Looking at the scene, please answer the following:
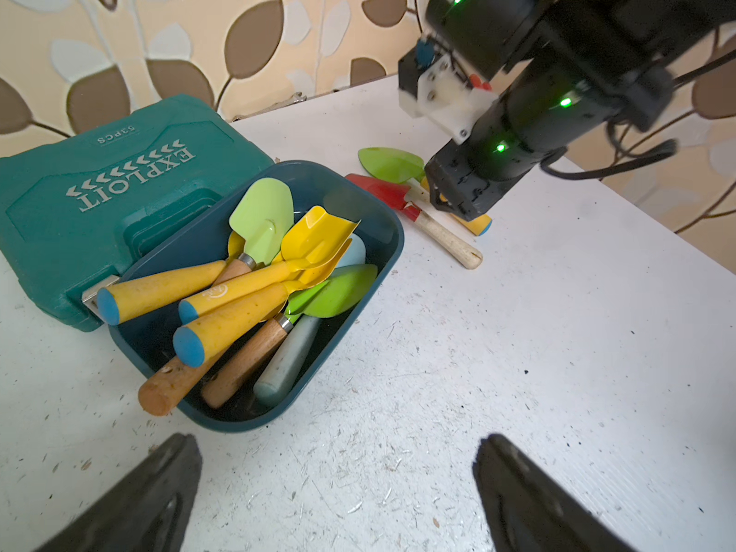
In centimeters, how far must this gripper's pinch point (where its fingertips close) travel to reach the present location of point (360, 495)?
18.4

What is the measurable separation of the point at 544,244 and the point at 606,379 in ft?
0.552

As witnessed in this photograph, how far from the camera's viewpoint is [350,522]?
231 millimetres

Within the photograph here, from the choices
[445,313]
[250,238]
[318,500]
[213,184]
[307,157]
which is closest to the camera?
[318,500]

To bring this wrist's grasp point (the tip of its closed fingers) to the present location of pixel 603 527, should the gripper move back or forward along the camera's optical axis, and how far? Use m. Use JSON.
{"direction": "back", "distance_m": 0.028}

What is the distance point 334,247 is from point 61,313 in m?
0.236

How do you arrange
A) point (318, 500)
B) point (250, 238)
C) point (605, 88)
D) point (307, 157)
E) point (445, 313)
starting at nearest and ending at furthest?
point (605, 88)
point (318, 500)
point (250, 238)
point (445, 313)
point (307, 157)

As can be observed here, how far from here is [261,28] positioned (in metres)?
0.425

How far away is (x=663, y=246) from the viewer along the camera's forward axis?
0.487 meters

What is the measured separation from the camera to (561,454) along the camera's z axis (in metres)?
0.295

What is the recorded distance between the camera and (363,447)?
260 mm

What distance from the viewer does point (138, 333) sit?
22.6 centimetres

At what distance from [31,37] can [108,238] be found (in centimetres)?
22.8

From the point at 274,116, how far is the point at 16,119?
308 millimetres

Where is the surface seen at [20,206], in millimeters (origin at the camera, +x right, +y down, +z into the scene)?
(-311, -59, 245)

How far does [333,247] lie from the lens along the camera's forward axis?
327mm

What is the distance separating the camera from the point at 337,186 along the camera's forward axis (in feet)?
1.107

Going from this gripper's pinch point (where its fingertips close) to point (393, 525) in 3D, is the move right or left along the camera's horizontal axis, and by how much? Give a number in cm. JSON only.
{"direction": "right", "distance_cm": 2.7}

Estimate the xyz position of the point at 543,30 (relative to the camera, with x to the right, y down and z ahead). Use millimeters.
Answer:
(99, -131, 186)

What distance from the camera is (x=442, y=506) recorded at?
0.824 feet

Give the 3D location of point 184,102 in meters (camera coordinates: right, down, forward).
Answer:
(-0.228, -0.201, 0.359)

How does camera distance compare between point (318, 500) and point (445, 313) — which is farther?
point (445, 313)

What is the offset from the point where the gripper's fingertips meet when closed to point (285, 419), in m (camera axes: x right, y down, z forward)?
(-0.062, 0.064, 0.163)

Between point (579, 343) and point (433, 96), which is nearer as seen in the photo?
point (433, 96)

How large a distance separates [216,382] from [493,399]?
9.92 inches

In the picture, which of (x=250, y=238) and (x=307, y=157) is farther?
(x=307, y=157)

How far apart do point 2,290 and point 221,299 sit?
9.23 inches
